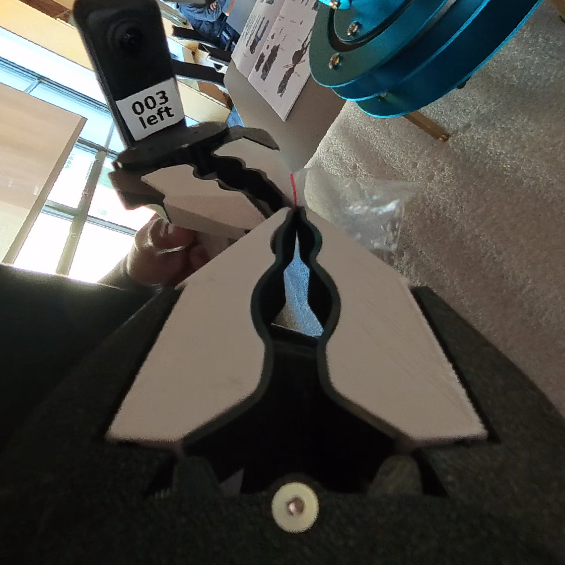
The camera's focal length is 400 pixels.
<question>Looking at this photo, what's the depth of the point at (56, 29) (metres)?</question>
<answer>3.970 metres.</answer>
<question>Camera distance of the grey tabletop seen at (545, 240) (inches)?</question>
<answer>Roughly 5.6 inches.</answer>
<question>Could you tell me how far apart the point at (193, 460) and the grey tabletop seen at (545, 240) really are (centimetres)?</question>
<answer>It comes to 14.3 centimetres.</answer>
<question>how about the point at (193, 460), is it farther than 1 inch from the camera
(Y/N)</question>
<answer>Y</answer>
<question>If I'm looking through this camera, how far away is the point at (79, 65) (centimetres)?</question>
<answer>Depth: 422.6 centimetres.</answer>
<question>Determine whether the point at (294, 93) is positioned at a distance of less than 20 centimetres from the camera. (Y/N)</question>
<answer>N</answer>
